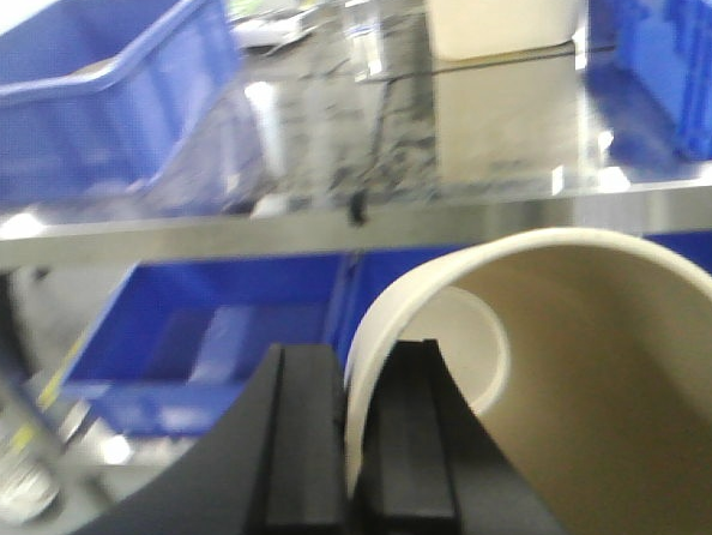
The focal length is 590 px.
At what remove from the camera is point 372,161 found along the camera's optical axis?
0.737 m

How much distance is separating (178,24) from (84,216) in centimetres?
30.7

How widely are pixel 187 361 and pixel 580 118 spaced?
868 mm

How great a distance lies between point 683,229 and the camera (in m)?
0.580

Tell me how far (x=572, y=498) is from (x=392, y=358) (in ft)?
0.230

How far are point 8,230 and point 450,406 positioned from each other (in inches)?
31.59

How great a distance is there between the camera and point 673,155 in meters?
0.620

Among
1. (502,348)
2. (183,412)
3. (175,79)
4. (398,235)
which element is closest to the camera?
(502,348)

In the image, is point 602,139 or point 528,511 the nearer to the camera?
point 528,511

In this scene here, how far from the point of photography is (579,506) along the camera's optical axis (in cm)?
14.7

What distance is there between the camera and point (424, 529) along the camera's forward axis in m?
0.076

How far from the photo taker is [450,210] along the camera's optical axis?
614mm

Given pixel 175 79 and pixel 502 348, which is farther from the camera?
pixel 175 79

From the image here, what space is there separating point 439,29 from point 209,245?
1.594 feet

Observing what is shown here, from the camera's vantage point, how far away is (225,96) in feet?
3.250

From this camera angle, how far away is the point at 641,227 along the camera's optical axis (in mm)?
588

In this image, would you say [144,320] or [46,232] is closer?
[46,232]

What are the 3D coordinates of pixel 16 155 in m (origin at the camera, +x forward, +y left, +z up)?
(0.775, 0.447, 0.148)

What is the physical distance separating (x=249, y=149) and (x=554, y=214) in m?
0.431

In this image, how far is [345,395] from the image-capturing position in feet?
0.353

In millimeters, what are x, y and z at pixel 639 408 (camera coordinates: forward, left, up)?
(142, -66, -33)

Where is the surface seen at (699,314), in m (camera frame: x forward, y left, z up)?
(0.113, -0.064, -0.009)

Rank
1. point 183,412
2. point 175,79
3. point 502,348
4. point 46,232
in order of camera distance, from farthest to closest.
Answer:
point 183,412
point 175,79
point 46,232
point 502,348
